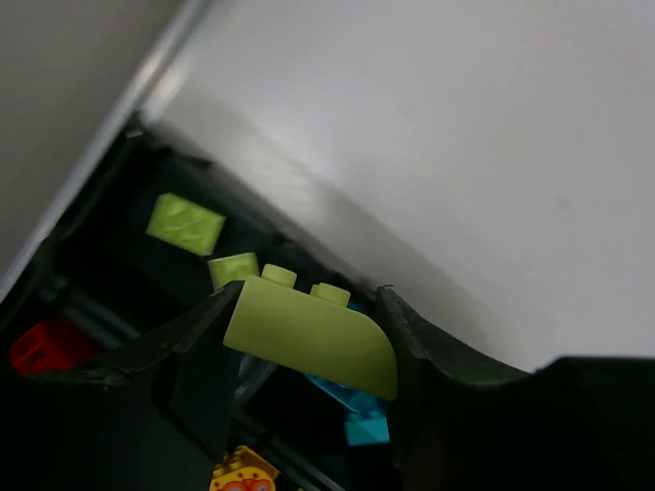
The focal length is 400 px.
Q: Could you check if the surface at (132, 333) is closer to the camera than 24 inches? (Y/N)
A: Y.
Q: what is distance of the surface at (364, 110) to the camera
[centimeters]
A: Around 31.6 centimeters.
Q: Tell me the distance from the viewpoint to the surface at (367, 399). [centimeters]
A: Around 29.8 centimeters.
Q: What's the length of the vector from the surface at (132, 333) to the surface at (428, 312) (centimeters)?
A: Around 22.1 centimeters.
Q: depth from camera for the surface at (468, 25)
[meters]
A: Around 0.307 meters.
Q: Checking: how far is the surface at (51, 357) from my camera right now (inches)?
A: Around 11.7 inches.
